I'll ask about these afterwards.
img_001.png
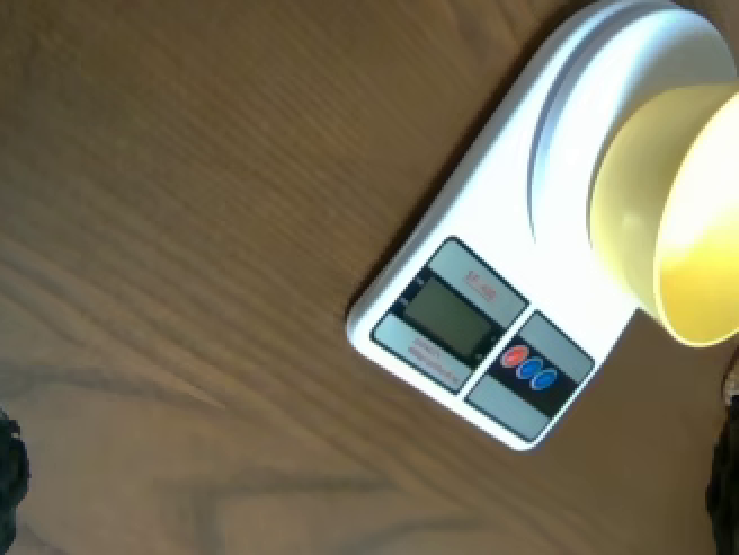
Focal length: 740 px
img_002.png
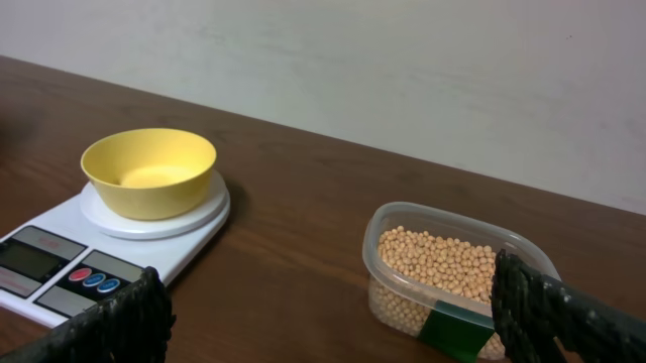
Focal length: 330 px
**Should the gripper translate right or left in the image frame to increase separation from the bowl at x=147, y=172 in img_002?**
right

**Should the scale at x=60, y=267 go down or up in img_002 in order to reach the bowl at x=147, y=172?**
up

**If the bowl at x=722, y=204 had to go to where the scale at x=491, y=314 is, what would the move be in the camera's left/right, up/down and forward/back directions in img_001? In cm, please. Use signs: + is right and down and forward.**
[-11.8, 5.0, -2.8]

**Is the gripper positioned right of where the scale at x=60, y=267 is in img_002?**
yes

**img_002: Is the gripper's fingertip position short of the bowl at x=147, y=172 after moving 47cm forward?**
no

